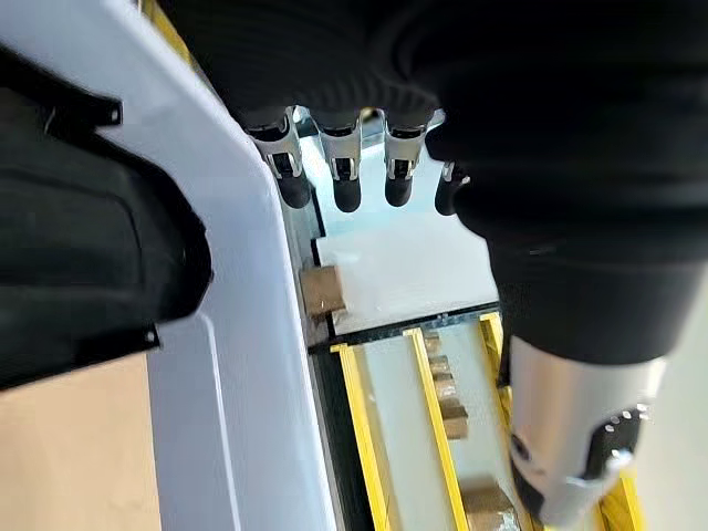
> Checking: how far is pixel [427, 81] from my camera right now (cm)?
About 6.2 cm.
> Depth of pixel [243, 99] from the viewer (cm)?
About 8.7 cm.
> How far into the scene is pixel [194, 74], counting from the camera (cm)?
About 21.9 cm.
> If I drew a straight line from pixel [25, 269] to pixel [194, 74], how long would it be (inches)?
About 5.8 in.
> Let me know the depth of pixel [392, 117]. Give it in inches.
About 5.3 in.
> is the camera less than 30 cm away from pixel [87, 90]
Yes.
